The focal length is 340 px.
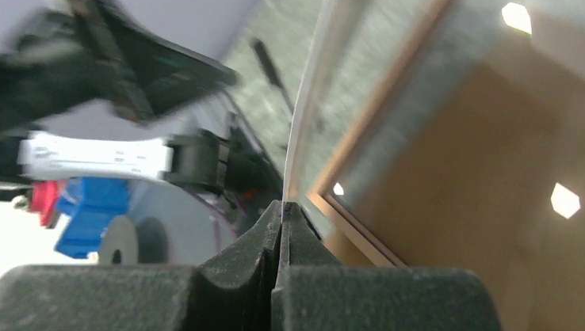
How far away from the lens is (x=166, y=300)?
32 mm

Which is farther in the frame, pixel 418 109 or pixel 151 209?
pixel 151 209

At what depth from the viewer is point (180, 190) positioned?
736mm

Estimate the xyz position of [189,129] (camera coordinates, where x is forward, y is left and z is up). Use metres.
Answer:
(0.747, 0.224, 0.078)

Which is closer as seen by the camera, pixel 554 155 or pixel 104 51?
pixel 104 51

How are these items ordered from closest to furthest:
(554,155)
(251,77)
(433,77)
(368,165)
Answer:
(554,155) < (433,77) < (368,165) < (251,77)

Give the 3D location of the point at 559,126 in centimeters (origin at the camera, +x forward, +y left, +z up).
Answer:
(30.7, -24.4, 3.6)

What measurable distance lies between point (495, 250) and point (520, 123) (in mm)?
126

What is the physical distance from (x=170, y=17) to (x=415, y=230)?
563mm

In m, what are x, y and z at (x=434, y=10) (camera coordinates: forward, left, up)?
(0.413, -0.173, 0.189)

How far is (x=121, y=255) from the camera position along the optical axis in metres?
0.725

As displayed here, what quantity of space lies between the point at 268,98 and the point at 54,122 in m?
0.429

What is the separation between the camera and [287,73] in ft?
1.885

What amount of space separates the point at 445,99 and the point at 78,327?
1.354 feet

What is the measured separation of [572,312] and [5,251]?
1.567 meters

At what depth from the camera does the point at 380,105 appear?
443mm

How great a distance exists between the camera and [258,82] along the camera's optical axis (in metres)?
0.623

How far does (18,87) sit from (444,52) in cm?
40.8

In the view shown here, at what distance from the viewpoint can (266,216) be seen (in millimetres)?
122

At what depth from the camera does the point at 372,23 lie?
47.2 cm

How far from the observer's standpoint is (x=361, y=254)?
1.378ft

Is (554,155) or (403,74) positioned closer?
(554,155)

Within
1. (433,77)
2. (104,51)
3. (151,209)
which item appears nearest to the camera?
(104,51)
